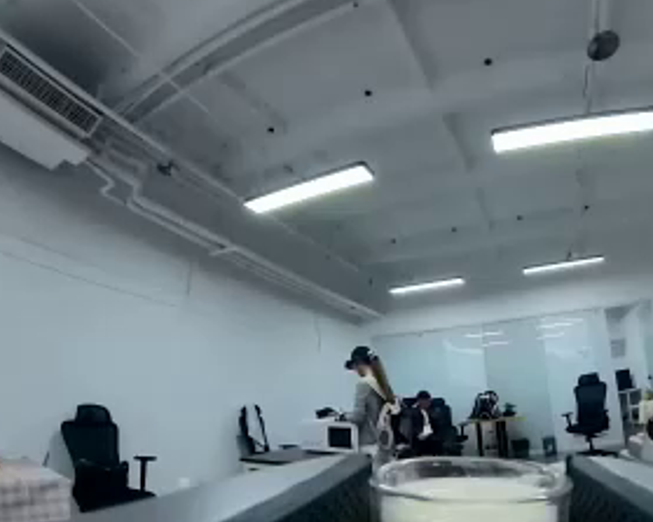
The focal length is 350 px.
So how far away from us is the surface at (258,293) in this picture? A rough figure will do. Answer in a sentence.
=> Relative to the camera, the surface at (258,293) sits at a depth of 4.7 m.
How far from the camera would you say the surface at (366,33) is? A rough figure will do. Answer in a sentence.
=> From where the picture was taken, the surface at (366,33) is about 2.3 m away.
I want to know how far the surface at (445,104) is from the camera. A rough figure will do. Answer in a sentence.
=> The depth of the surface at (445,104) is 2.8 m.
Check whether the surface at (317,73) lies at a greater depth than the surface at (511,333). (Y/N)
=> N
What is the depth value of the surface at (600,132)? A rough figure will do. Answer in a sentence.
=> Seen from the camera, the surface at (600,132) lies at a depth of 1.8 m.
